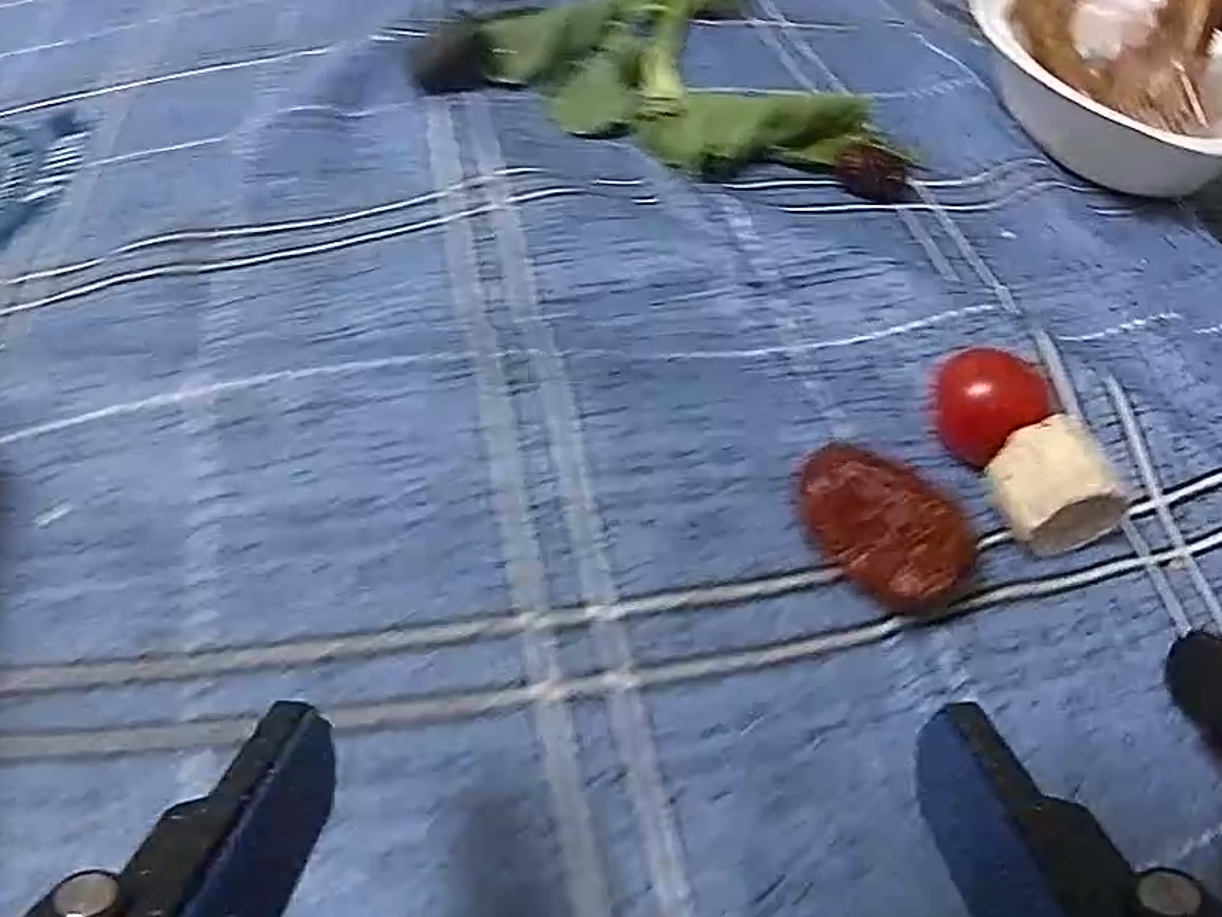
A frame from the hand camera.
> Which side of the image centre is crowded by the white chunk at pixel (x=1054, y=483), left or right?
right
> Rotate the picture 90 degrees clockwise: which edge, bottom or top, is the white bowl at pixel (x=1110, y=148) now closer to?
bottom
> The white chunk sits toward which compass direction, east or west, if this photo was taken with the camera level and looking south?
west
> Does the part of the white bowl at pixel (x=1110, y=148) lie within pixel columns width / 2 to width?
yes
